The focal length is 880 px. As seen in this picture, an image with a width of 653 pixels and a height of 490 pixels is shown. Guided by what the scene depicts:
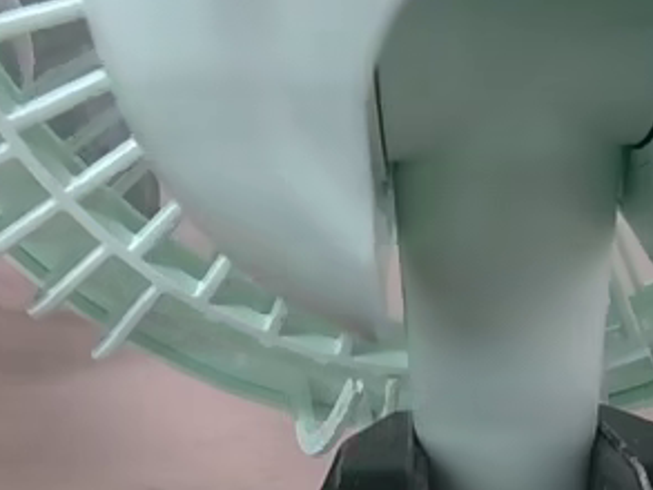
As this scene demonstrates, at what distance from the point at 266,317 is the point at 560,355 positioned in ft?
0.127

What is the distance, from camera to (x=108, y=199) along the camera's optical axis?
0.096 m

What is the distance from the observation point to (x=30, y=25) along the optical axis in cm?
8.7

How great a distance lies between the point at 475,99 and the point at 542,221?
0.037ft

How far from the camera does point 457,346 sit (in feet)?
0.242

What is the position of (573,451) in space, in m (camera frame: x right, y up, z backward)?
(0.023, -0.019, -0.078)

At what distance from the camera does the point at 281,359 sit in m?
0.104

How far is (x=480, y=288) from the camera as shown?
7.1cm

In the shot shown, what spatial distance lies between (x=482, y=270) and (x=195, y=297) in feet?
0.126

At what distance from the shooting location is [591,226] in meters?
0.069

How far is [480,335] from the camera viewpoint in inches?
2.86

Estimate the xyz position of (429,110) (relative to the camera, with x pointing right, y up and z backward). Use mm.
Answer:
(7, 10, -64)

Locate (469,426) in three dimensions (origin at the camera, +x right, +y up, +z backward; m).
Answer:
(0.013, -0.016, -0.077)

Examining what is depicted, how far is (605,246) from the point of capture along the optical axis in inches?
2.81

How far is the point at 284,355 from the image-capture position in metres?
0.103
